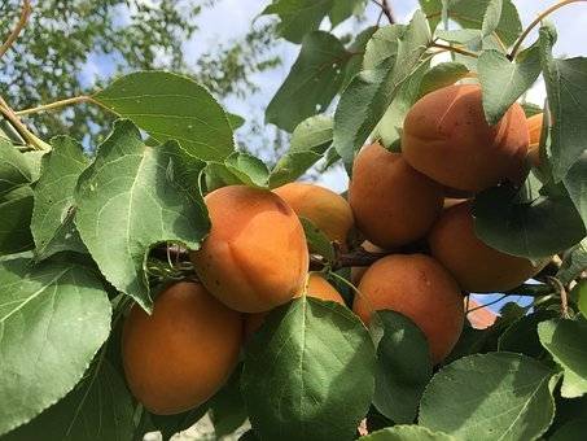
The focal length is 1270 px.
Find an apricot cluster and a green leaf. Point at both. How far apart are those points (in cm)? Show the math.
Apricot cluster: pixel (375, 214), depth ≈ 55.3 cm
Green leaf: pixel (138, 206), depth ≈ 46.4 cm
Offset across the image ≈ 9.3 cm
Depth offset = 55.3 - 46.4 = 8.9 cm
Straight-line distance = sqrt(offset across the image^2 + depth offset^2) = sqrt(9.3^2 + 8.9^2) = 12.9 cm
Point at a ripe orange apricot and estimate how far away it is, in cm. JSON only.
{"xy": [180, 349], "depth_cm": 48.5}
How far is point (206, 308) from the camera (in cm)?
49.4
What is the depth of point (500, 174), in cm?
52.1
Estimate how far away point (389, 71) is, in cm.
50.0
